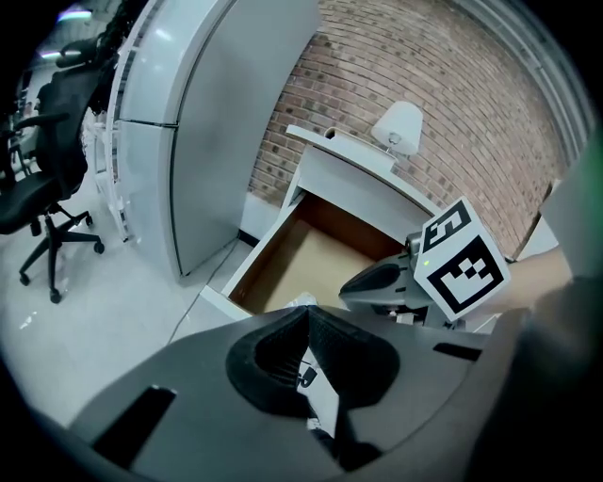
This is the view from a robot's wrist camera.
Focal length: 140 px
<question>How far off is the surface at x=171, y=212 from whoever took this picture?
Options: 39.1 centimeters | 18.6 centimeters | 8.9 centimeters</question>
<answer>39.1 centimeters</answer>
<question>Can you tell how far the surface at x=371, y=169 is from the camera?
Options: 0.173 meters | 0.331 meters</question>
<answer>0.173 meters</answer>
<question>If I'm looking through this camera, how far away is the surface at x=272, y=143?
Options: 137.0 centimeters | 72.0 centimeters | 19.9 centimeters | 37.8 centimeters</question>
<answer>72.0 centimeters</answer>
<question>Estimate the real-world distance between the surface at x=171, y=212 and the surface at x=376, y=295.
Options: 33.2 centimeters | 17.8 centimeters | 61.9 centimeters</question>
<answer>61.9 centimeters</answer>
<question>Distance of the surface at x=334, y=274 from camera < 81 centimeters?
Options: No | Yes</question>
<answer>Yes</answer>
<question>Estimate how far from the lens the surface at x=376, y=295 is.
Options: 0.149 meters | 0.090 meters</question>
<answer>0.149 meters</answer>
